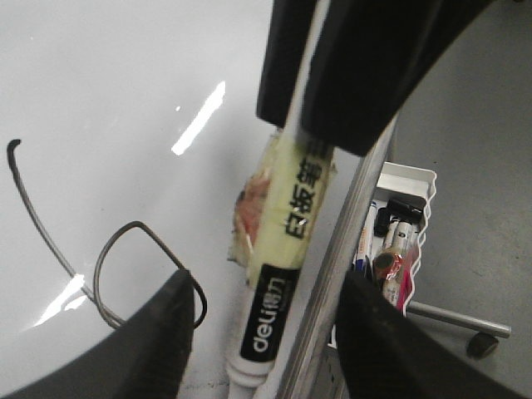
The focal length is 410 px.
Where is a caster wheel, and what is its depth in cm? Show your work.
Position in the image: (478, 341)
Opposite edges: (475, 359), (488, 333)
Size in pixels = √((488 − 475)² + (359 − 333)²) = 29 px
Actual size ≈ 7.1 cm
Distance = focal length × actual size ÷ size in pixels = 410 × 7.1 ÷ 29 = 100.4 cm
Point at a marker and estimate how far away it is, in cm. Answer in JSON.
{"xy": [270, 316], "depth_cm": 10.7}
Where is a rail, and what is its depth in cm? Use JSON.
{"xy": [332, 275], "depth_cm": 24.3}
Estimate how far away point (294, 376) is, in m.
0.206
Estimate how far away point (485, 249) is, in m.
1.215
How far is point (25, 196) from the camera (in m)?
0.162
